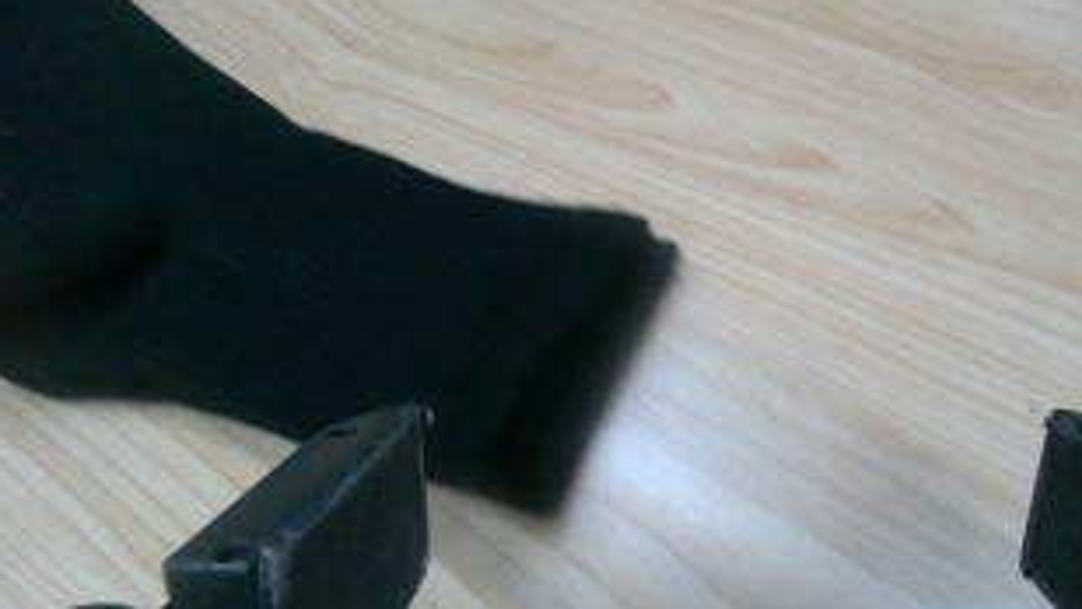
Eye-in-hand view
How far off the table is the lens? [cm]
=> The camera is at 14 centimeters.
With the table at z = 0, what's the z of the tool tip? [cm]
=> I'd estimate 4 centimeters.
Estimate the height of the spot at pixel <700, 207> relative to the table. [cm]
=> It's 0 centimeters up.
